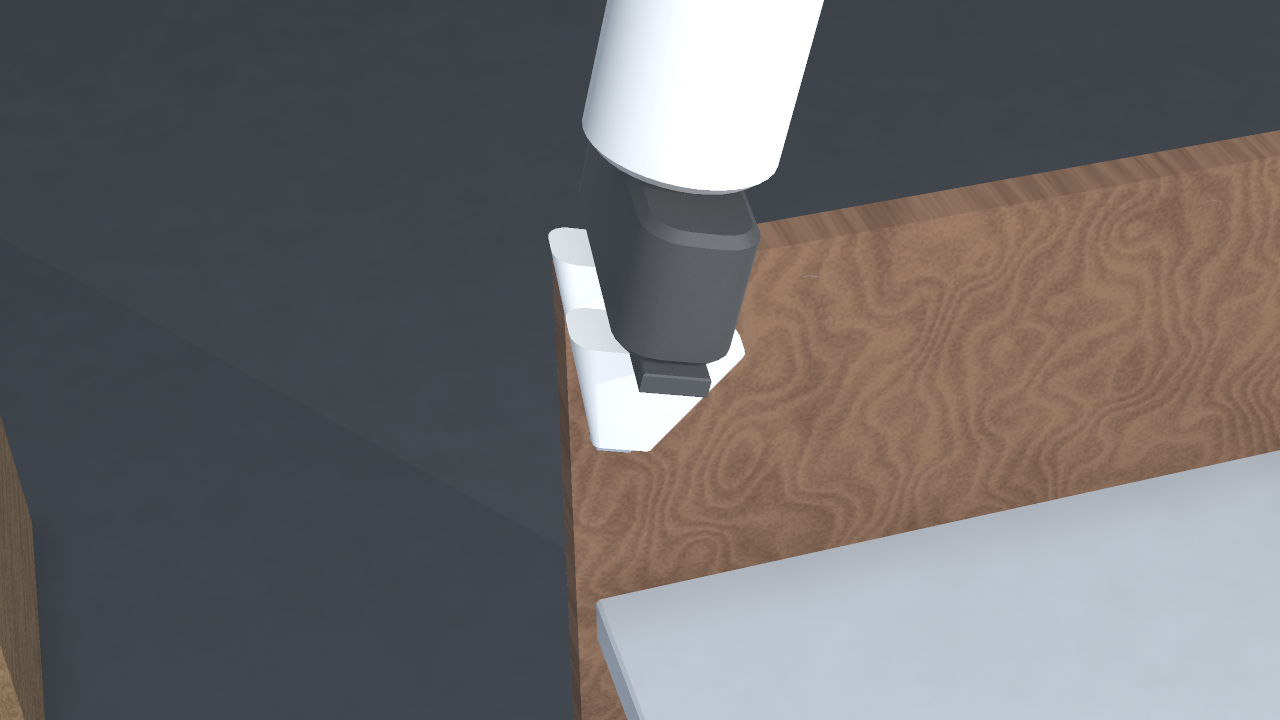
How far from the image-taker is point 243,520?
211.8 cm

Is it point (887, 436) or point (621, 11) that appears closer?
point (621, 11)

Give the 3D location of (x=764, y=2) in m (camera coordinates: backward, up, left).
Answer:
(-0.459, 0.086, -0.030)

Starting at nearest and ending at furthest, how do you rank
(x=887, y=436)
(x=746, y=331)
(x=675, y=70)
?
(x=675, y=70), (x=746, y=331), (x=887, y=436)

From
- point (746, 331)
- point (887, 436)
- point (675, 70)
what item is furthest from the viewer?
point (887, 436)

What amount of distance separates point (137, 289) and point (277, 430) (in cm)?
35.3

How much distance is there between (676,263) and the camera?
0.475 m

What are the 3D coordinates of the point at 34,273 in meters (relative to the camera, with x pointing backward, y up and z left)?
(-2.477, 0.113, 0.789)

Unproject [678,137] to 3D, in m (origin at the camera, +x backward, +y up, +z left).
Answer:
(-0.478, 0.056, -0.010)

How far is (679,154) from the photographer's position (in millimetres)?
480

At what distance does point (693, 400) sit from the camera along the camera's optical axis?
0.526 m

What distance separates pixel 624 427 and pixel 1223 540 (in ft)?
1.835

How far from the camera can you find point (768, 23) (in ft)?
1.520

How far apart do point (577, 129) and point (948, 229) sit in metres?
1.891

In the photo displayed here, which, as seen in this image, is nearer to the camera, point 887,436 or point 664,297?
point 664,297

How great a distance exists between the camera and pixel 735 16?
460mm

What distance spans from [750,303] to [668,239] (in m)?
0.401

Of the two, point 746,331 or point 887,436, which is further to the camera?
point 887,436

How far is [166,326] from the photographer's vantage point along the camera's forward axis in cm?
238.9

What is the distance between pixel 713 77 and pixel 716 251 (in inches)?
1.69

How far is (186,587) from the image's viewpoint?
203.9 centimetres

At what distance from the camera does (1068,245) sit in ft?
2.971

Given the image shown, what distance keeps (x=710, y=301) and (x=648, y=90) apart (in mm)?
55
